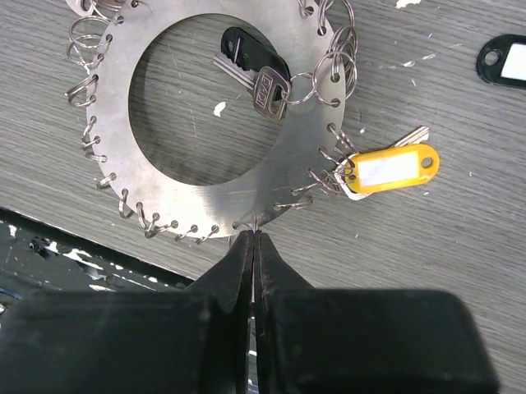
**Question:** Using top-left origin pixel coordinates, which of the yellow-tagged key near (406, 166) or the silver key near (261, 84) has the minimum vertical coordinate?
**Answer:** The silver key.

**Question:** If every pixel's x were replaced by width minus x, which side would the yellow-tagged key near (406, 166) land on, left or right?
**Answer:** Left.

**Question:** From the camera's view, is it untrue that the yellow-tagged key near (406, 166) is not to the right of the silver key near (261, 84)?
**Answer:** Yes.

